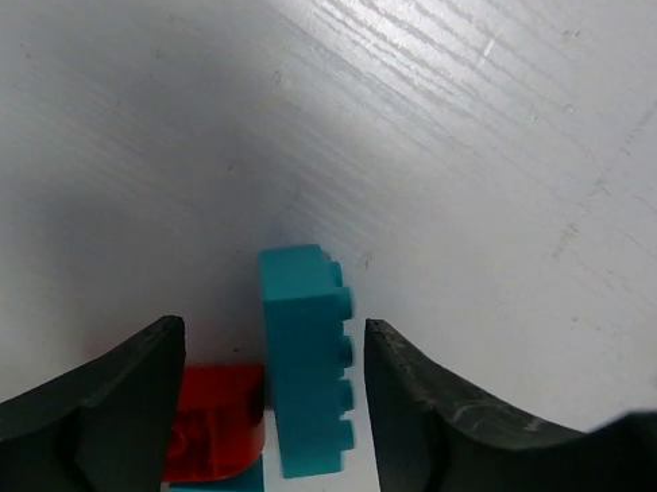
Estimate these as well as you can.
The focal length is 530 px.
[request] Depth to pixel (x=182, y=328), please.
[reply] Approximately 14.8 centimetres
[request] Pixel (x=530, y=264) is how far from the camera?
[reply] Approximately 17.7 centimetres
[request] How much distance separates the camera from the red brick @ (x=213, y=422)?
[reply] Approximately 15.8 centimetres
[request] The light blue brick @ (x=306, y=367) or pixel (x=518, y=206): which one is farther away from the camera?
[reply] Pixel (x=518, y=206)
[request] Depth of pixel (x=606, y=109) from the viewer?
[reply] Approximately 15.9 centimetres
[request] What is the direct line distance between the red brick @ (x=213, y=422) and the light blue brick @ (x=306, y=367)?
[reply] Approximately 4.0 centimetres
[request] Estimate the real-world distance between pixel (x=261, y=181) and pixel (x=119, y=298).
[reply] Approximately 5.8 centimetres
